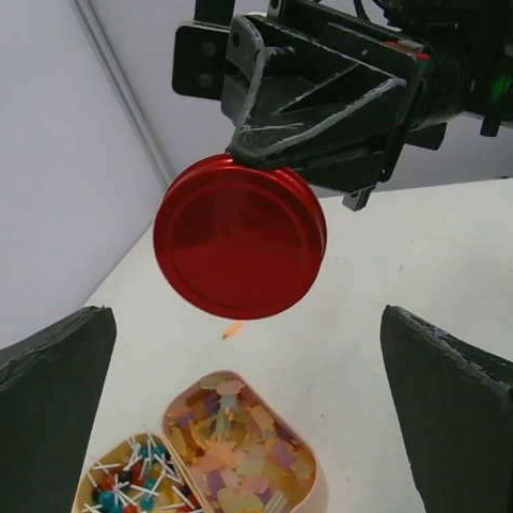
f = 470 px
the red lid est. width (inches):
2.5
